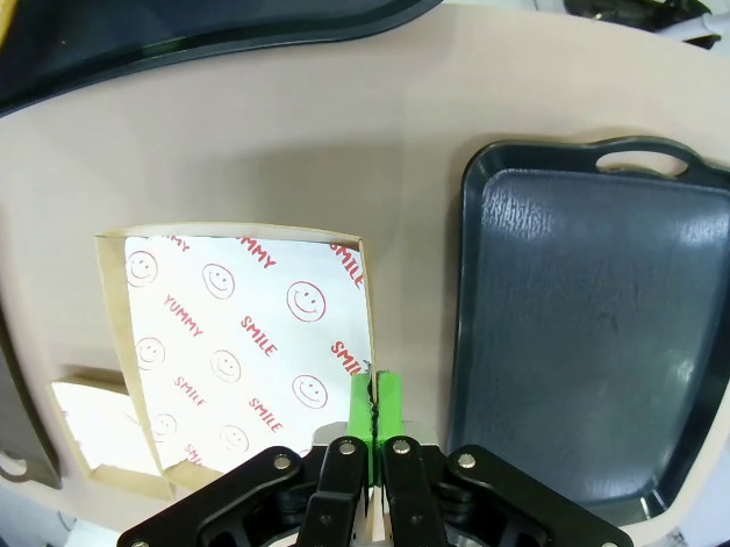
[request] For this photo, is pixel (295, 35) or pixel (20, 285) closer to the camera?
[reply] Pixel (295, 35)
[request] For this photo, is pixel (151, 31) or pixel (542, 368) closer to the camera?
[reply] Pixel (151, 31)
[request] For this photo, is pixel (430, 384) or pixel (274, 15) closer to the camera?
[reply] Pixel (274, 15)
